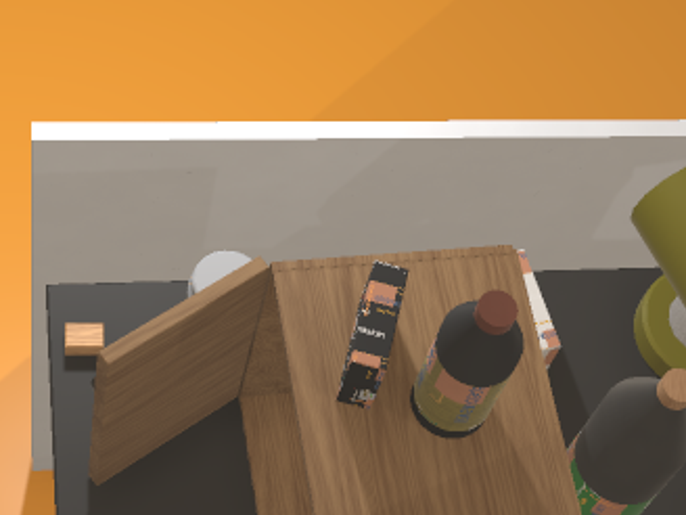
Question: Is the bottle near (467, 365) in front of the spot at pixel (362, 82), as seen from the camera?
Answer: Yes.

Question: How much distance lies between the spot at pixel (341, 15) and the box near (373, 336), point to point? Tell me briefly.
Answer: About 1.56 m.

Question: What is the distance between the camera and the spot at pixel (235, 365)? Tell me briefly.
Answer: 1.53 m from the camera.

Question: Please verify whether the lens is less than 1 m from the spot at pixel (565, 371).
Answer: No.

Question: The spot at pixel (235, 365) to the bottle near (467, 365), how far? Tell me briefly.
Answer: 0.35 m

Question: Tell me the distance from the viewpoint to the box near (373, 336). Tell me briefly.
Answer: I'd estimate 1.29 m.

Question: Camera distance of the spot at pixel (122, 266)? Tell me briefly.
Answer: Somewhere near 1.84 m.

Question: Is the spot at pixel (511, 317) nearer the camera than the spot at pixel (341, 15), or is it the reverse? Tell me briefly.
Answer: The nearer one is the spot at pixel (511, 317).

